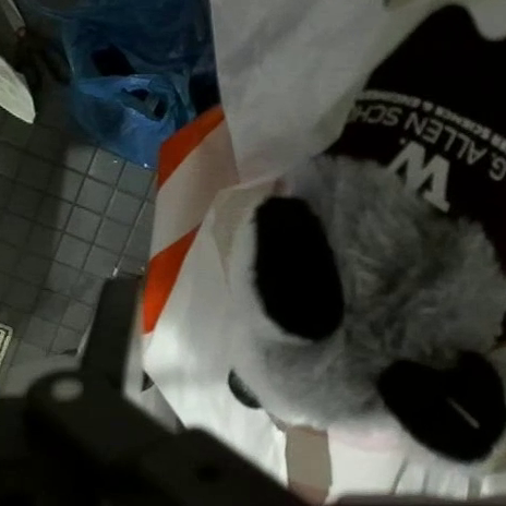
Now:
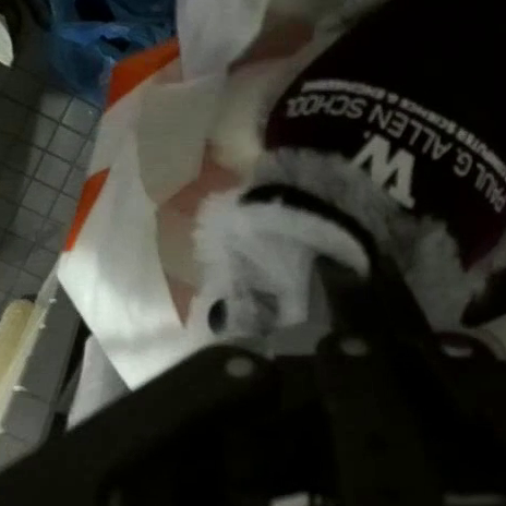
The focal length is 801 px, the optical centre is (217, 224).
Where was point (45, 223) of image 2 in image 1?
[79, 276]
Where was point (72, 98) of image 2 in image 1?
[96, 150]
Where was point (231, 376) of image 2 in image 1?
on the gripper
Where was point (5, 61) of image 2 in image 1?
[28, 119]
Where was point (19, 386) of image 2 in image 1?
hidden
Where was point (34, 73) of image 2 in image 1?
[57, 128]
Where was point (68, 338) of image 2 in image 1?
hidden
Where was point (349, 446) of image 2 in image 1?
on the gripper
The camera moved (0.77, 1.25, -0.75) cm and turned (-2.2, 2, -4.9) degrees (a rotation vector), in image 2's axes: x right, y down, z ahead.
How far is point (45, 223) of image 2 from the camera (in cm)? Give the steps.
In image 1: (79, 276)
Lens distortion: small
Without the rotation = (79, 276) rotated by (2.2, -2, 4.9) degrees = (48, 232)
Parallax in y = 232 − 223 = 9 px, too small to triangulate
Depth by eye ≈ 130.1 cm
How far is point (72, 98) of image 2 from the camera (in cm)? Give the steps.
In image 1: (96, 150)
Lens distortion: small
Without the rotation = (96, 150) rotated by (2.2, -2, 4.9) degrees = (75, 107)
Parallax in y = 107 − 98 = 9 px, too small to triangulate
Depth by eye ≈ 124.9 cm
